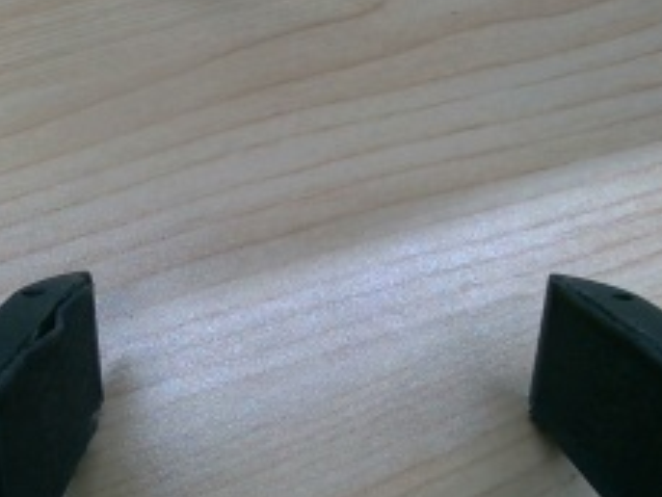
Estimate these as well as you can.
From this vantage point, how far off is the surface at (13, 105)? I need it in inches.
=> about 5.2 in
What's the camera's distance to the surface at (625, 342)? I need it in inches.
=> about 3.1 in
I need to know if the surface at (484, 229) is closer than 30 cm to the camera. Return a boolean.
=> true
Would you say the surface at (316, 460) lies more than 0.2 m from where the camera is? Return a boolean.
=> false
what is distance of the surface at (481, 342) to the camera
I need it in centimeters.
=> about 11.4 cm
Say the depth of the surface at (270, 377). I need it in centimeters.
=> about 10.7 cm
